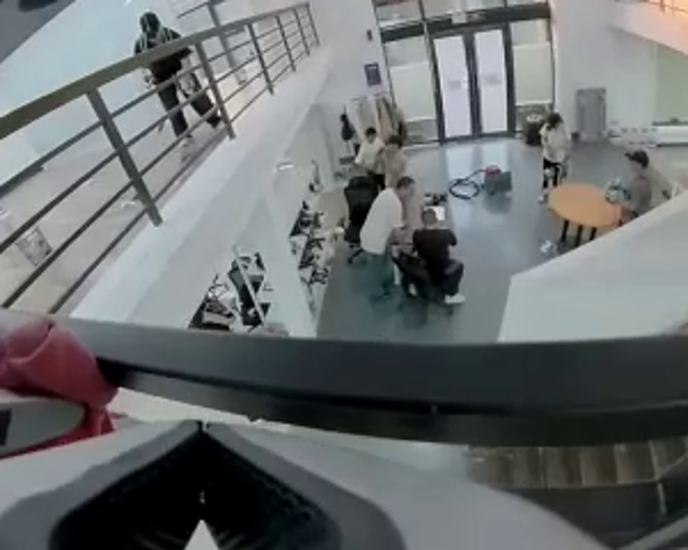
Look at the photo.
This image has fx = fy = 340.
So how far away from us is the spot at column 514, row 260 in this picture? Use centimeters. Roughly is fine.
506 cm

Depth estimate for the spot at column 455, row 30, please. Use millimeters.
6324 mm

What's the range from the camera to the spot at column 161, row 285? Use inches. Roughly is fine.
54 in

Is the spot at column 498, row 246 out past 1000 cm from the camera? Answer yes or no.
No

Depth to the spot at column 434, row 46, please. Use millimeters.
6555 mm

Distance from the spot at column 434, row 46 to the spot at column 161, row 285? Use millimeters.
7448 mm

